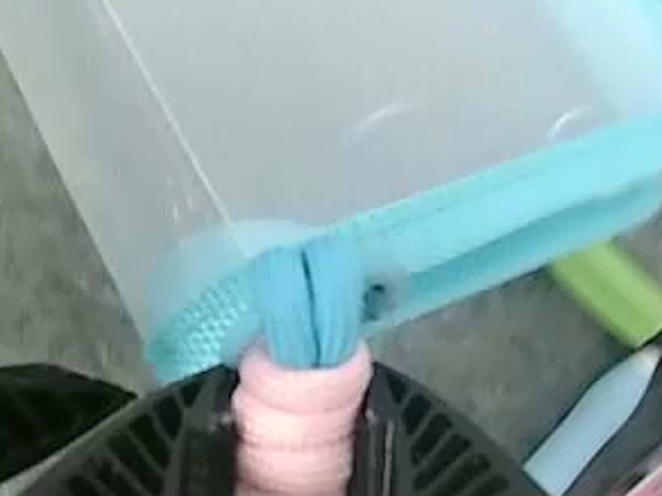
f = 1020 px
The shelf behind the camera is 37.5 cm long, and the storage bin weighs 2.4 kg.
What's the depth of the spot at pixel (x=191, y=413) in this frame in cm?
Answer:
~11.9 cm
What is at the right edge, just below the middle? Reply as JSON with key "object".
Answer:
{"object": "bright green strip-like object"}
At what distance from the camera does the spot at pixel (x=336, y=243) appear in cm?
Answer:
~12.1 cm
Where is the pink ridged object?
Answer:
Between the black gripper fingers
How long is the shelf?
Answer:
37.5 cm
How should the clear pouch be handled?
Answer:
Grip it gently by its edge so the thin plastic doesn't crease or tear.
